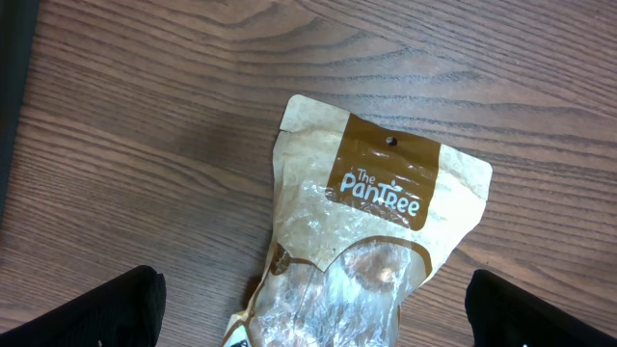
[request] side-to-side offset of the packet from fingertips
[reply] right 48 mm
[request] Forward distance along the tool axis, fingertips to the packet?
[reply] about 109 mm
